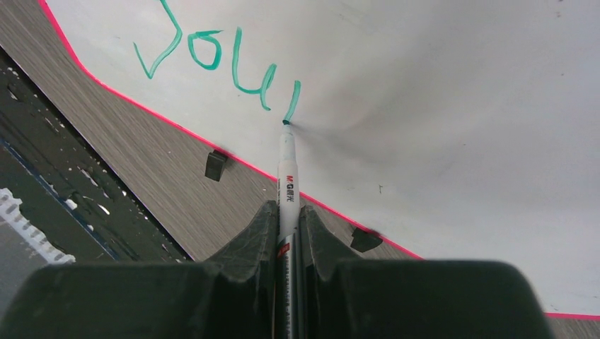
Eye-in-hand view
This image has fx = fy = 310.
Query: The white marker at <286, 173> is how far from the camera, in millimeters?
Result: Approximately 147 millimeters.
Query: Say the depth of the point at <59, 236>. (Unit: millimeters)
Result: Roughly 310 millimeters from the viewpoint.
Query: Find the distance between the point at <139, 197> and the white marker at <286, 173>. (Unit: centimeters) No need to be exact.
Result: Roughly 21 centimeters.
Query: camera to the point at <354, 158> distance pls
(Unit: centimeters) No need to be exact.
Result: Close to 18 centimeters.
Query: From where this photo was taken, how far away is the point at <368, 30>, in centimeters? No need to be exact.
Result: The camera is 11 centimeters from the point at <368, 30>.
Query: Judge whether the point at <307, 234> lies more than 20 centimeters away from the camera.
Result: nope
